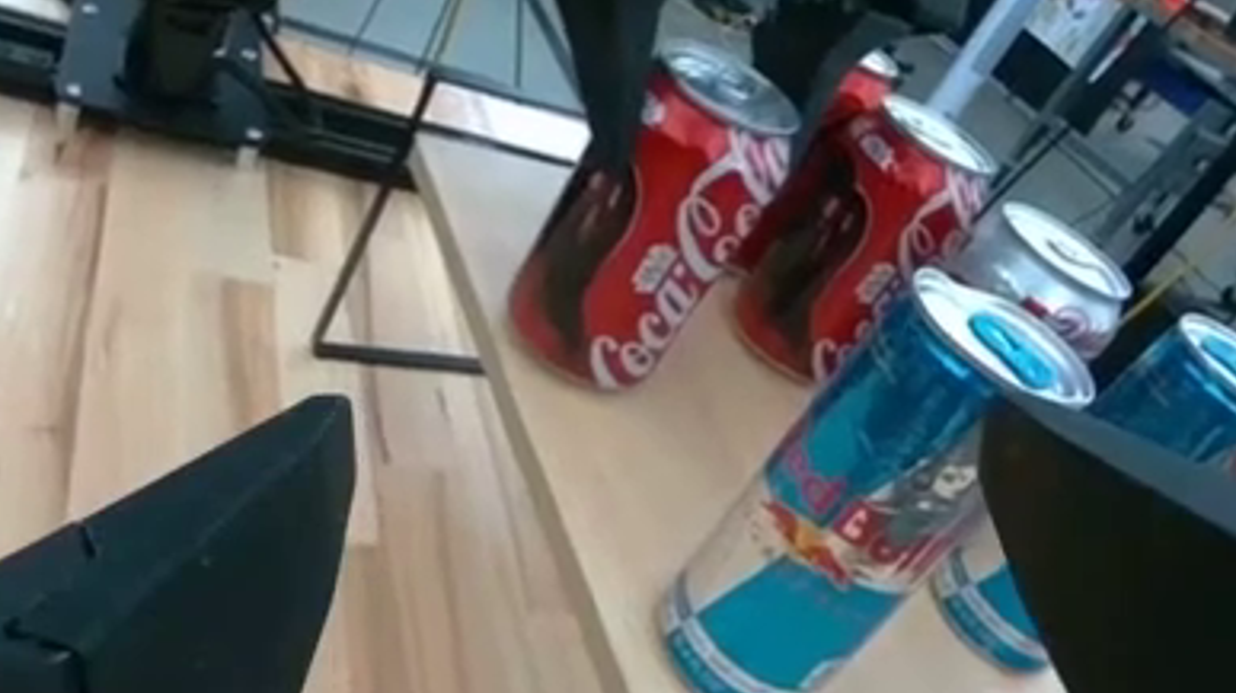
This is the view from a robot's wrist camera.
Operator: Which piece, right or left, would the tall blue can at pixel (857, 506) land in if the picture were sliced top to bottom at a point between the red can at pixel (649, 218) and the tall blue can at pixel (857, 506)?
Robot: Right
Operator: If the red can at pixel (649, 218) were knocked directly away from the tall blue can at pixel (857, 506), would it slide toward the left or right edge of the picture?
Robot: Left
